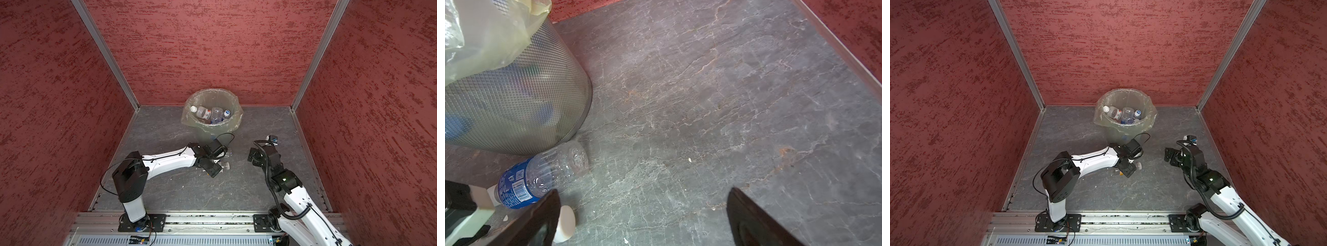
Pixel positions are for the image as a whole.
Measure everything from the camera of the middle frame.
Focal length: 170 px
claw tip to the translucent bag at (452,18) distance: 16.5 cm
